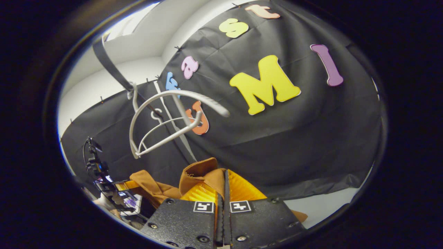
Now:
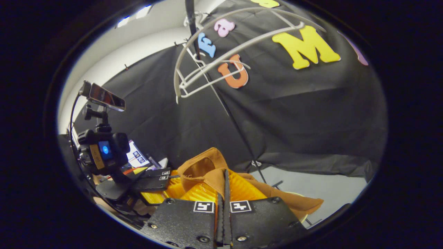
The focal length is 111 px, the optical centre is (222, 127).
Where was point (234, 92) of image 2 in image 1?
[198, 138]
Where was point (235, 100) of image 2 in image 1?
[200, 146]
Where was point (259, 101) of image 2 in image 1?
[220, 147]
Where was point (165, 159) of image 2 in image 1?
[140, 196]
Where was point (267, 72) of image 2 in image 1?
[224, 120]
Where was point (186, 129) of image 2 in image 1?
[156, 170]
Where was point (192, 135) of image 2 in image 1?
[163, 176]
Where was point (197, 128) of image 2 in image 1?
[166, 170]
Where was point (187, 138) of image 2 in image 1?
[158, 178]
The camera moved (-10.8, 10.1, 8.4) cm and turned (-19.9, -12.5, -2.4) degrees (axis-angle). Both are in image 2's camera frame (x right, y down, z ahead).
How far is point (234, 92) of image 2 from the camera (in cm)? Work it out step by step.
In image 1: (198, 138)
Lens distortion: too large to triangulate
Depth by eye ≈ 91.1 cm
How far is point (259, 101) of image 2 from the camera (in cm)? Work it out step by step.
In image 1: (220, 147)
Lens distortion: too large to triangulate
Depth by eye ≈ 81.3 cm
